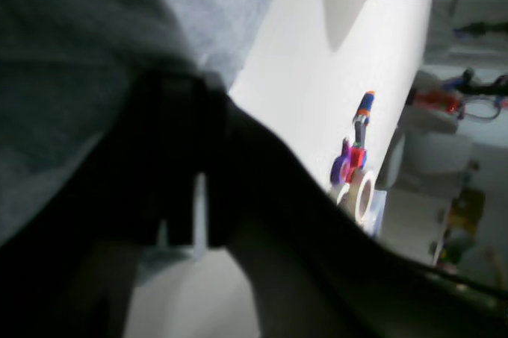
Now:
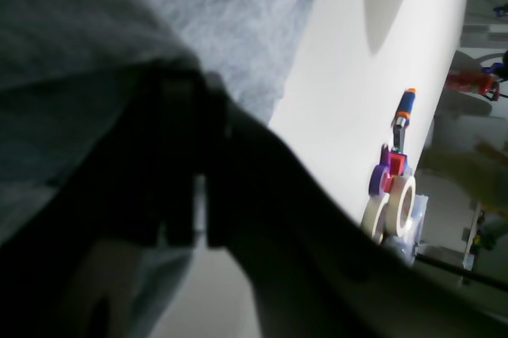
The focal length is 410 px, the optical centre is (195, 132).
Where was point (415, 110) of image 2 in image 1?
[376, 110]
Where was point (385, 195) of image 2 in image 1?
[345, 184]
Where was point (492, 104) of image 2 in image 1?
[458, 122]
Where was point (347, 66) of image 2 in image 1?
[307, 58]
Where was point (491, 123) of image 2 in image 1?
[457, 141]
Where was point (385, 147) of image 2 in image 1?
[346, 141]
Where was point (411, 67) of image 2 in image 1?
[371, 70]
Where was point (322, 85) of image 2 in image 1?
[283, 70]
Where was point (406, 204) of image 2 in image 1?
[365, 195]
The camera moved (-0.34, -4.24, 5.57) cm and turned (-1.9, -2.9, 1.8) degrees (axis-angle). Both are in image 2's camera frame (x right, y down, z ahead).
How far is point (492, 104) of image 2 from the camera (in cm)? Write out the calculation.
Same point in image 1: (458, 122)
Lens distortion: small
Corrected for the turn = (458, 122) rotated by (1.9, 2.9, -1.8) degrees = (488, 99)
Shift in y = 99 - 104 = -5 px, too small to triangulate
Depth by eye ≈ 356.3 cm
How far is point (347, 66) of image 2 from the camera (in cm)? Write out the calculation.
Same point in image 1: (307, 58)
Lens distortion: small
Corrected for the turn = (307, 58) rotated by (1.9, 2.9, -1.8) degrees = (328, 39)
Shift in y = 39 - 66 = -27 px
Pixels from centre = 39 - 132 = -93 px
Depth = (focal length * move down - pixels from centre * move ahead) / shift = (410 * (-4.24) - (-93) * 5.57) / (-27) = (-1738.4 - (-518.01)) / (-27) = -1220.39 / (-27) = 45.2 cm
